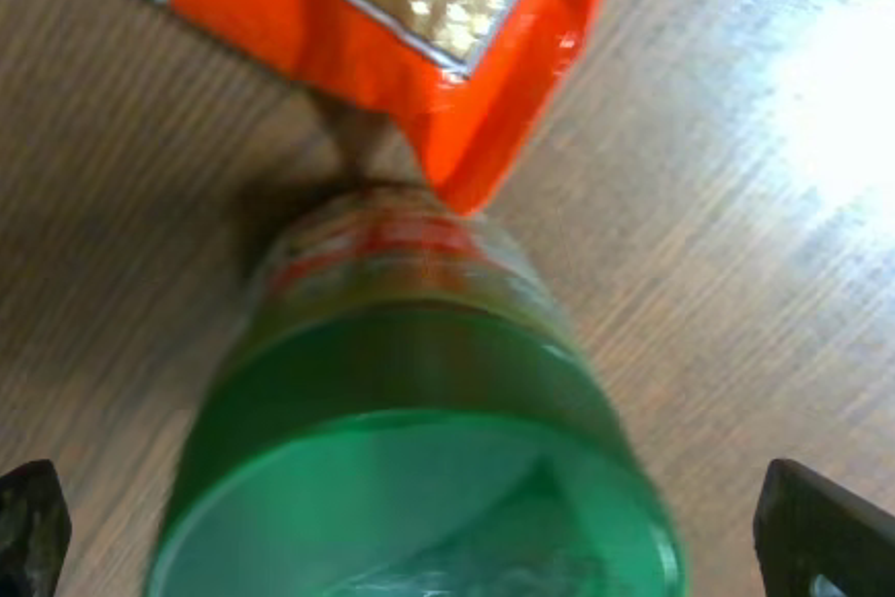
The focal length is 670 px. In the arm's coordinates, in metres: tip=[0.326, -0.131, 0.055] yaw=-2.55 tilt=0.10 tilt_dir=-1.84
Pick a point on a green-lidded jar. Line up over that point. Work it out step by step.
Green-lidded jar: at (414, 488)
Where the gripper would land: (414, 496)
Error right in the image ≈ -0.002 m
Error up in the image ≈ 0.018 m
Image right, in the arm's axes = (cos(yaw), sin(yaw)) = (cos(-2.55), sin(-2.55)) = (-0.830, -0.558)
Image up, in the arm's axes = (-sin(yaw), cos(yaw)) = (0.558, -0.830)
Move = error right * image right + error up * image up = -0.002 * (-0.830, -0.558) + 0.018 * (0.558, -0.830) = (0.012, -0.014) m
Goal = tip + move = (0.326, -0.131) + (0.012, -0.014) = (0.338, -0.145) m
Distance to move = sqrt(0.012^2 + (-0.014)^2) = 0.018 m
Lined up to begin with (within 0.02 m)? 0.018 < 0.02, so yes
